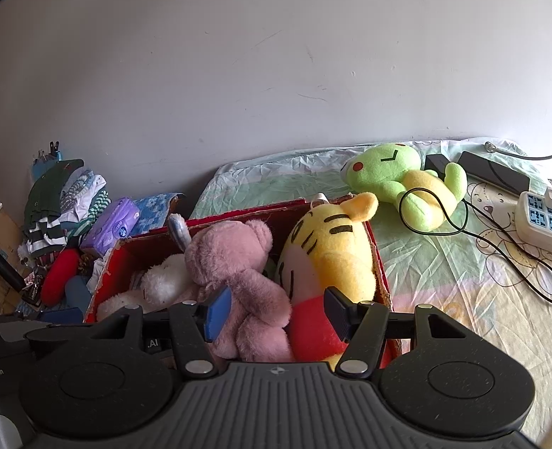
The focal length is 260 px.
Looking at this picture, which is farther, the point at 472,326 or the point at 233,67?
the point at 233,67

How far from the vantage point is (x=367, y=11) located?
346mm

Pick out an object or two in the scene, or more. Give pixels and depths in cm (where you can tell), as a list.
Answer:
- yellow tiger [330,251]: 16.7 cm
- red box [242,215]
- green frog plush [404,172]: 34.9 cm
- pink bear [235,265]: 18.4 cm
- white power strip [540,218]

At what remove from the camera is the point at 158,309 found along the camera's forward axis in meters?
0.206

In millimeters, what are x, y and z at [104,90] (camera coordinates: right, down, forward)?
(-446, -348, 514)

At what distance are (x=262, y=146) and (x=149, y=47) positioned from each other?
0.360 m

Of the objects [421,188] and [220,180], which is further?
[220,180]

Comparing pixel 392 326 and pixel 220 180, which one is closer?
pixel 392 326

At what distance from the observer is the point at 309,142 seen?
1.863ft

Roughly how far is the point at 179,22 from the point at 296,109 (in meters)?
0.321

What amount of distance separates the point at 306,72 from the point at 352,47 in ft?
0.348

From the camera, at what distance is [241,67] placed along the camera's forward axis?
46.6cm

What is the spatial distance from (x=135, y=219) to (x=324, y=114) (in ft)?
1.608

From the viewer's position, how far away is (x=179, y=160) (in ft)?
2.136

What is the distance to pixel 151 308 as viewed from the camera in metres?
0.209

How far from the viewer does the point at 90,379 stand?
0.043 meters

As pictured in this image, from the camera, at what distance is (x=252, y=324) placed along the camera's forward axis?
16.4 cm

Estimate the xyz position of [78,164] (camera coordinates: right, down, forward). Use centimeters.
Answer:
(-55.0, -16.6, 57.0)
